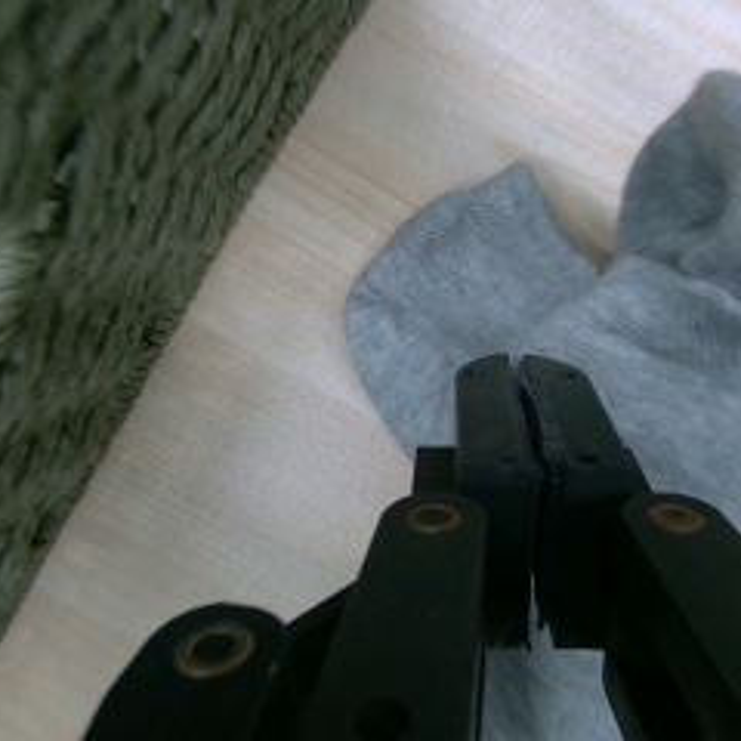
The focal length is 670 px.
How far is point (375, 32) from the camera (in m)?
0.149
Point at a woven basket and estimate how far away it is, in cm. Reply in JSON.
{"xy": [41, 137], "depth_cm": 7.9}
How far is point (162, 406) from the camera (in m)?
0.163
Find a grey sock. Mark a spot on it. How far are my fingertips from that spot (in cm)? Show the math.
Where the fingertips would meet: pixel (508, 409), depth ≈ 11.2 cm
Grey sock: pixel (477, 270), depth ≈ 14.3 cm
Ahead = object depth − fingertip depth = 14.3 − 11.2 = 3.1 cm
Right of the fingertips ≈ -0.4 cm
Down from the fingertips ≈ -2.8 cm
Distance = √(ahead² + right² + down²) = √(3.1² + (-0.4)² + (-2.8)²) = 4.2 cm
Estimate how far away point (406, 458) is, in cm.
16.2
